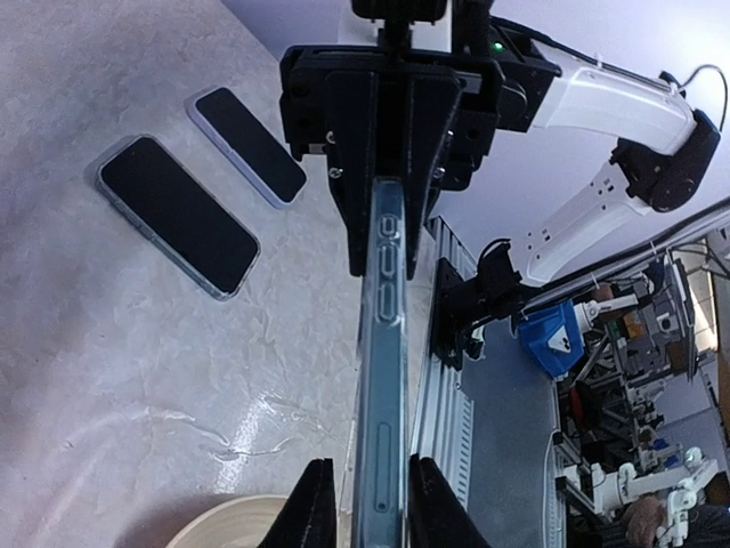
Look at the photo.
Query: Robot, how far forward along the gripper's pointing direction is the phone at x=143, y=182 from your fingertips? No need to be exact.
Result: 22 centimetres
Query: The phone at x=143, y=182 sits on which side of the fingers, left or right?
Result: left
